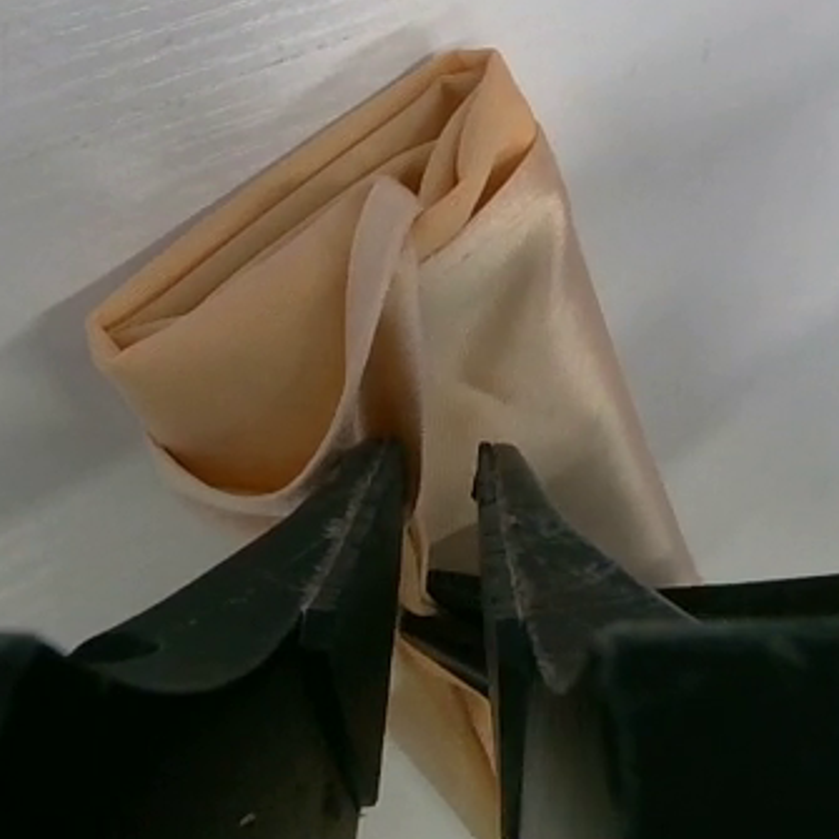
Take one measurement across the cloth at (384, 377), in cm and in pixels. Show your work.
Real size ≈ 8.2 cm
Edge pixels: (156, 455), (597, 306)
Size in the image = √((597 − 156)² + (455 − 306)²) = 465 px
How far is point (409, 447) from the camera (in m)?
0.149
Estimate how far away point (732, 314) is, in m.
0.242
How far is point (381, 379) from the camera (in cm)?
14.5
